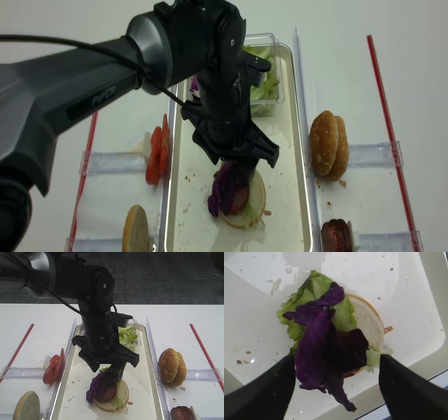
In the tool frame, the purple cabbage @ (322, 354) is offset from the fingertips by 0.012 metres left, 0.004 metres up and 0.012 metres forward.
